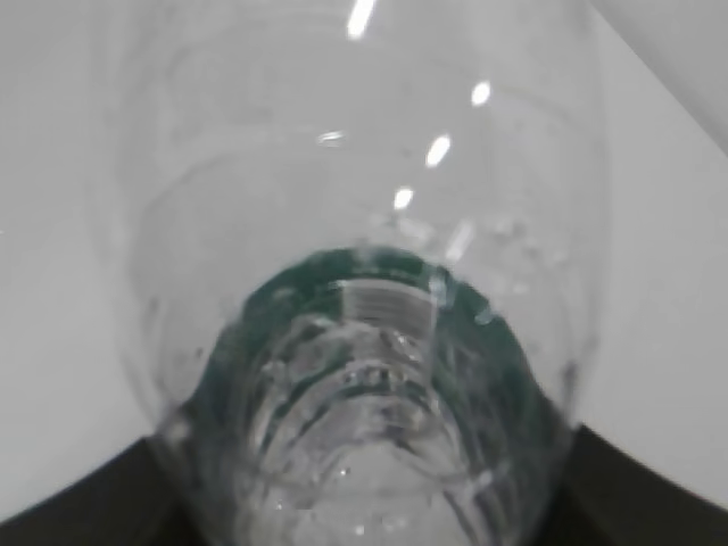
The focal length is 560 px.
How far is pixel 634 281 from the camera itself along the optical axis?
1.200ft

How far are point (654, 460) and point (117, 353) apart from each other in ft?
0.956

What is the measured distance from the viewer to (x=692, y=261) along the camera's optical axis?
0.398 m

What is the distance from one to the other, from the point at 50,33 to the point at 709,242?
43.6 cm

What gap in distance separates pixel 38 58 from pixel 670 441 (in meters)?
0.389

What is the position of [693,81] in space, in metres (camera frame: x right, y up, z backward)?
(0.241, 0.126, -0.415)

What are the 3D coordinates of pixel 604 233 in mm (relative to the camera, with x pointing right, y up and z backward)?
(153, 12, -361)

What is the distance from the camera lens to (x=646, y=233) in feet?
1.274

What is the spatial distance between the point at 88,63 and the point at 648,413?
35.5cm

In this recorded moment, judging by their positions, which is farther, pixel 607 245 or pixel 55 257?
pixel 607 245

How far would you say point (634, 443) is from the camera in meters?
0.319

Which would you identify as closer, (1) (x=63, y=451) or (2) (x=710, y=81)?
(1) (x=63, y=451)

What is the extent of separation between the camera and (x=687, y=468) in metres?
0.329

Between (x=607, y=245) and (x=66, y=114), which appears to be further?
(x=607, y=245)

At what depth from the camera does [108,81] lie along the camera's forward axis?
0.268 metres

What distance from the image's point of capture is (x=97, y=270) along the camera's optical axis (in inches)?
9.20

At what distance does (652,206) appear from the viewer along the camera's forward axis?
0.401 meters
